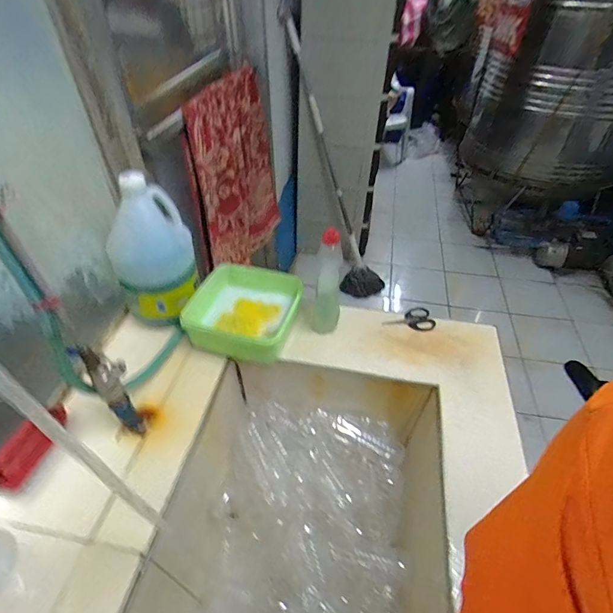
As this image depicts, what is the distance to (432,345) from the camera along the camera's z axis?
2.570 feet

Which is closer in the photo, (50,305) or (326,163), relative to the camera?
(50,305)

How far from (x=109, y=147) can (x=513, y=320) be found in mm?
2185

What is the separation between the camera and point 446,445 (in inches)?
25.00

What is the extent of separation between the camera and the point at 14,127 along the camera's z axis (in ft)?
1.79

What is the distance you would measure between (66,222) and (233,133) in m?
0.77

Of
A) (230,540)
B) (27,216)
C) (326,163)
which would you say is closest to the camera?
(27,216)

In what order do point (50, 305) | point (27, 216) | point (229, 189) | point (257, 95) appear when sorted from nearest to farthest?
point (50, 305), point (27, 216), point (229, 189), point (257, 95)

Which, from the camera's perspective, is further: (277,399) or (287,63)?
(287,63)

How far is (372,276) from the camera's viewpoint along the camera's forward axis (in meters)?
2.46

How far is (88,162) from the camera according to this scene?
684 millimetres

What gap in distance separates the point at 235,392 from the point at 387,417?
332 mm

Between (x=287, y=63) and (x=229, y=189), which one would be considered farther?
(x=287, y=63)

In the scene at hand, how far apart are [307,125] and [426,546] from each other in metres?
2.06

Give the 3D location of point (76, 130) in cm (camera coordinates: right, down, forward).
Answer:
(-37.9, -29.1, 65.0)

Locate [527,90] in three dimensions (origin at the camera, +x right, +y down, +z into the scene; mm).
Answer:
(1309, -1275, 2316)

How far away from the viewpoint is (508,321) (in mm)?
2199

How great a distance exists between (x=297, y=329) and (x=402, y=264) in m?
1.98

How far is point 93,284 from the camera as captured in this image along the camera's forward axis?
0.73 meters

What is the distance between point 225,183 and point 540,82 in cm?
210.3

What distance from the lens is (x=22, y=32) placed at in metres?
0.54

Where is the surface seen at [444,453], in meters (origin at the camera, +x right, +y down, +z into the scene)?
(0.226, 0.241, 0.629)

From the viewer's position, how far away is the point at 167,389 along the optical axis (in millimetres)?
698
